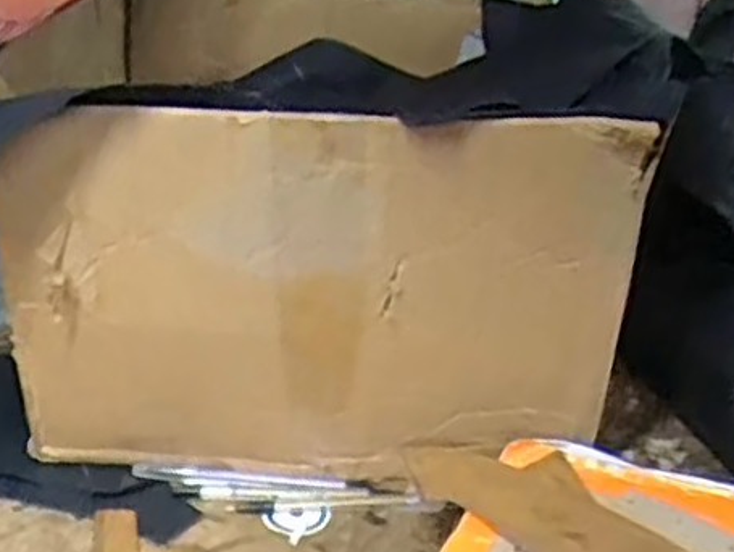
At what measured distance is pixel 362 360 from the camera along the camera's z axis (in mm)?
575

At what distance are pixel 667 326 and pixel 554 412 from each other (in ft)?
0.462

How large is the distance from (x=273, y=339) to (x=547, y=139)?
0.598ft

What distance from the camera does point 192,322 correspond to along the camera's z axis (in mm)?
556

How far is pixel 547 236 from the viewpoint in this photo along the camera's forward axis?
1.791 feet

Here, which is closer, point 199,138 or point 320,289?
point 199,138

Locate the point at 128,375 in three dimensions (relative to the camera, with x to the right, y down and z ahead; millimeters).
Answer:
(-138, 57, 575)

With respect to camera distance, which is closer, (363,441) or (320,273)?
(320,273)

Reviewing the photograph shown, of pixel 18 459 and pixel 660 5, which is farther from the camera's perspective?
pixel 660 5

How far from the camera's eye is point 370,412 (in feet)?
1.950

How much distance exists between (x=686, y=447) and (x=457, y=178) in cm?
26.8

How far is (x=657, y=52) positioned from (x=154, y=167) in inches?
12.40

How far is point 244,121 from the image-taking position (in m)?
0.495

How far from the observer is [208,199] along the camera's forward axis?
0.514 meters

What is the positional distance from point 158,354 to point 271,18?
13.79 inches

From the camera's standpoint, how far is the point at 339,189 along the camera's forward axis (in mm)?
512

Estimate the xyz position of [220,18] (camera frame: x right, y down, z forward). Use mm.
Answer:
(-118, -206, 808)

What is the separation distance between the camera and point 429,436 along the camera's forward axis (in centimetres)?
60.0

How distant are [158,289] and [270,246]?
0.221 feet

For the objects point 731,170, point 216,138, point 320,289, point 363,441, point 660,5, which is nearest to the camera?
point 216,138

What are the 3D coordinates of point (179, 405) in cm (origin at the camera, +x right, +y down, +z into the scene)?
(-11.0, 7.6, 58.5)

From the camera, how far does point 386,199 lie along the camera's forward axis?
0.519 metres

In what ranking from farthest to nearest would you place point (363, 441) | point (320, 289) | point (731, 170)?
1. point (731, 170)
2. point (363, 441)
3. point (320, 289)
